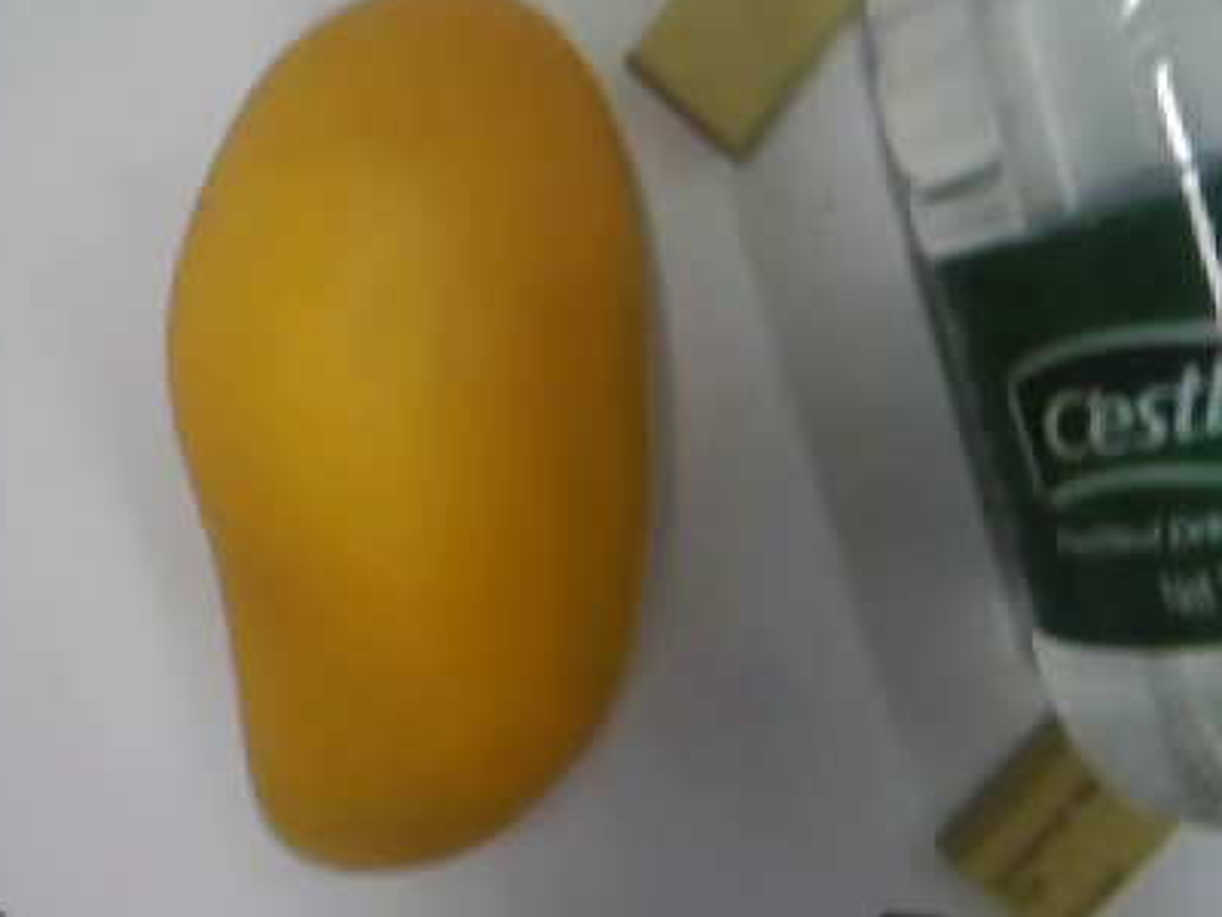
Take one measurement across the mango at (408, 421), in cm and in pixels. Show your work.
Physical size ≈ 6.2 cm
Edges: (177, 430), (651, 413)
Size in pixels = sqrt((651 - 177)^2 + (430 - 413)^2) = 474 px
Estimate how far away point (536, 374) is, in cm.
18.0
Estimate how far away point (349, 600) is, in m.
0.186
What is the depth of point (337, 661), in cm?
19.1
